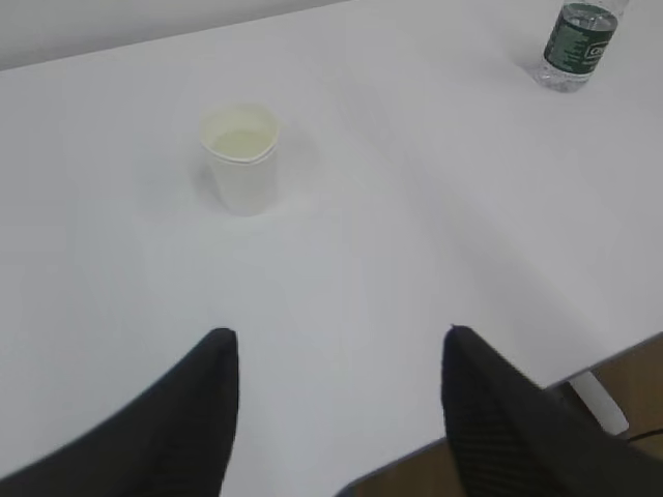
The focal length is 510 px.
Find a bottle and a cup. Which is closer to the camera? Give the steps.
Bottle: pixel (585, 26), depth ≈ 52.9 cm
Cup: pixel (240, 134), depth ≈ 43.2 cm
Compare the depths: 43.2 < 52.9
Answer: cup
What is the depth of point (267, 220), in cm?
47.5
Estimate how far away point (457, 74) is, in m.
0.616
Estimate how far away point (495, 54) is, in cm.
64.0
